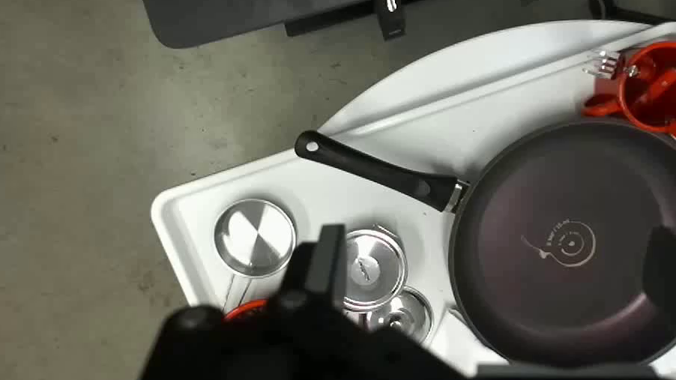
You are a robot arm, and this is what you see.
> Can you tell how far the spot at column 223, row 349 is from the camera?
Maybe 10.3 centimetres.
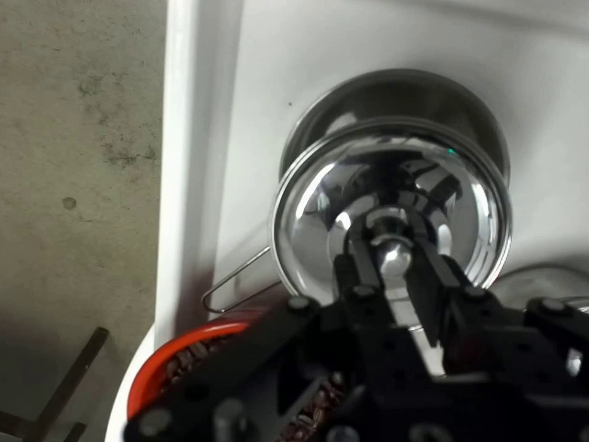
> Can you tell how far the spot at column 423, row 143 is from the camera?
Maybe 16.7 centimetres.
